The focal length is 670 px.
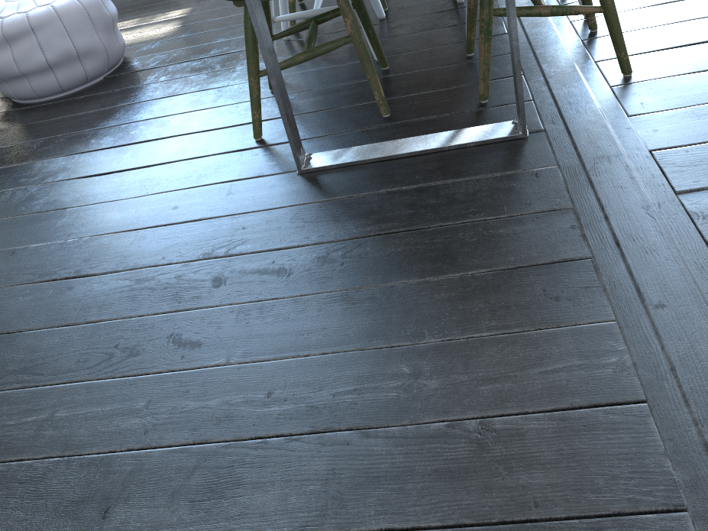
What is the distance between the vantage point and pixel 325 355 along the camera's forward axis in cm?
127

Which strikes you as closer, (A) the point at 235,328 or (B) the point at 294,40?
(A) the point at 235,328

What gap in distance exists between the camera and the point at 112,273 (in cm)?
164

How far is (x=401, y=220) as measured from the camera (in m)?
1.55

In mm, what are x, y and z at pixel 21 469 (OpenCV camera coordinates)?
(-587, 357, 1226)

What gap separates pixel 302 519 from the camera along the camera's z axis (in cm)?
103

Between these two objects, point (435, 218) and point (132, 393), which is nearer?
point (132, 393)

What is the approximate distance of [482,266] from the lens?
1.37 m

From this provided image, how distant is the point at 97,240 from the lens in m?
1.77

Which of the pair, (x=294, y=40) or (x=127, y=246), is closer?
(x=127, y=246)

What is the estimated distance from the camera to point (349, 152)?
5.97 ft

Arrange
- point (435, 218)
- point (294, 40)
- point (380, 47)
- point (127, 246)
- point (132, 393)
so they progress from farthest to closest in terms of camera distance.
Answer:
point (294, 40), point (380, 47), point (127, 246), point (435, 218), point (132, 393)

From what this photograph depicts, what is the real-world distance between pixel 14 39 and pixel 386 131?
165 cm

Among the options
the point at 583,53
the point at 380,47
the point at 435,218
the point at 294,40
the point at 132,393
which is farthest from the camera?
the point at 294,40

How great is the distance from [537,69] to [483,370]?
46.2 inches

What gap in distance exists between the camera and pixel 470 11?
2052mm

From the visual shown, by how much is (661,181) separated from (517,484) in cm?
79

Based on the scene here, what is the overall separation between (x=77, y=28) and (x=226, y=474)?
2173 mm

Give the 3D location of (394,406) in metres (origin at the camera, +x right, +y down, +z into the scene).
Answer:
(0.07, 0.23, 1.15)

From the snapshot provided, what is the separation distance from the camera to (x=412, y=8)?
8.71 feet

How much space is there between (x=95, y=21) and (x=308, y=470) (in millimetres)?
2294

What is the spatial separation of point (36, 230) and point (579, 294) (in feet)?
4.82

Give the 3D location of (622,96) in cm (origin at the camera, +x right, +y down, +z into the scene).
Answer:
(72, -45, 176)
